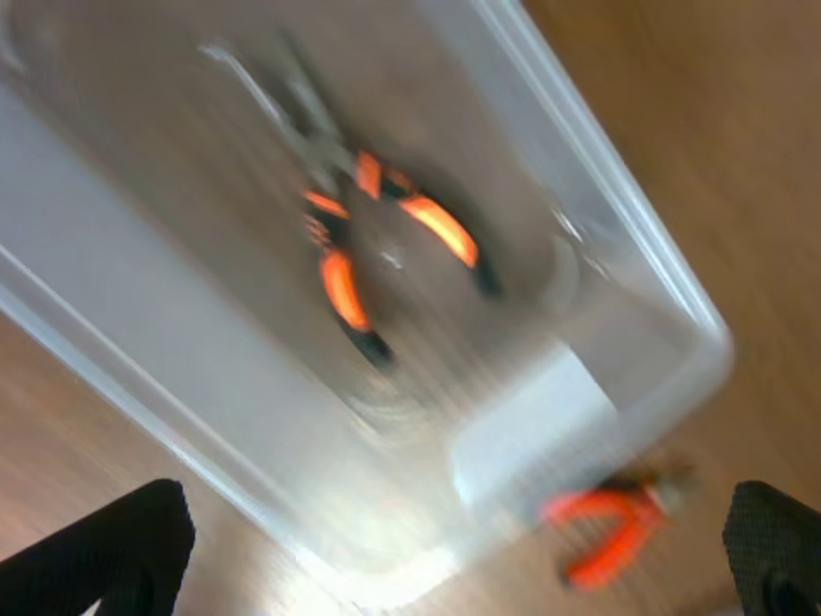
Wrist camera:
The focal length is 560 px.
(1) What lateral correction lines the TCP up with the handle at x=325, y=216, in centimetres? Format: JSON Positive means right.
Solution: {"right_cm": -6.6}
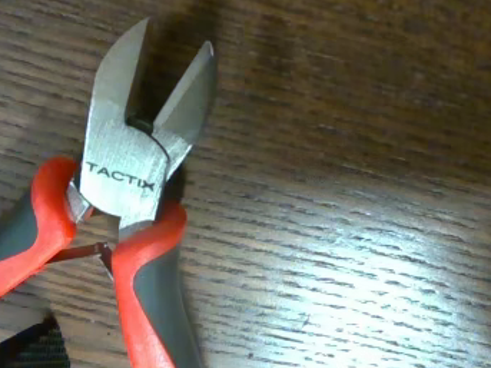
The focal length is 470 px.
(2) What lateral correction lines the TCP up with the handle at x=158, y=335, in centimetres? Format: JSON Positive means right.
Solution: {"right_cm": -2.2}
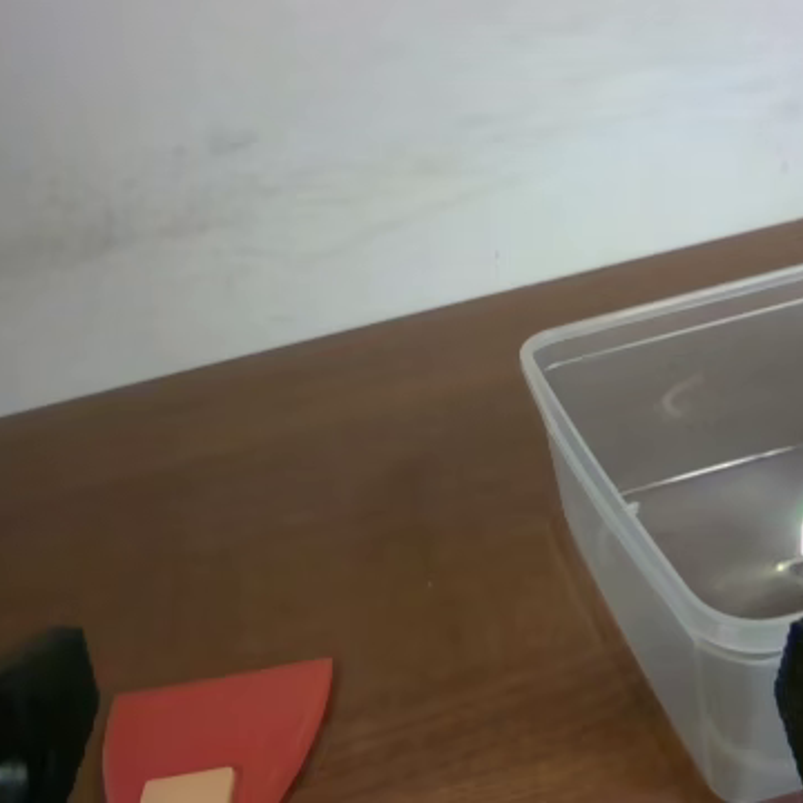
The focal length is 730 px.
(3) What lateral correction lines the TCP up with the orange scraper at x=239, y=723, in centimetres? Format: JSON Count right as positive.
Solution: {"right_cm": -8.1}
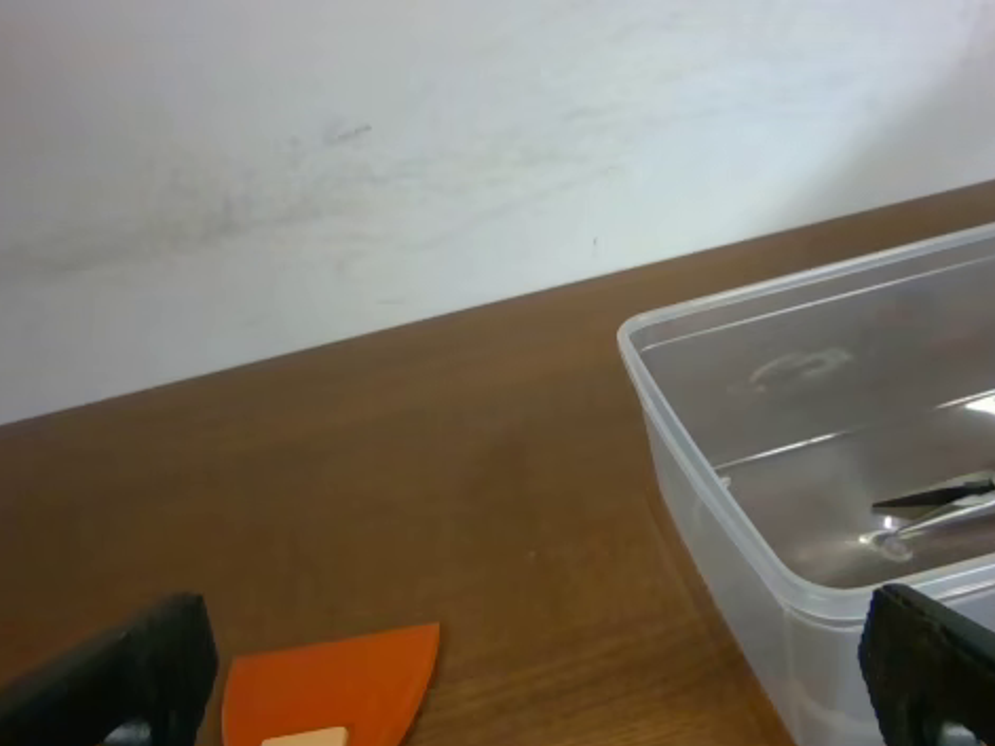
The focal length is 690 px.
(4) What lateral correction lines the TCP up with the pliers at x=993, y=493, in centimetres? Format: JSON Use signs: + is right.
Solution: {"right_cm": 20.8}
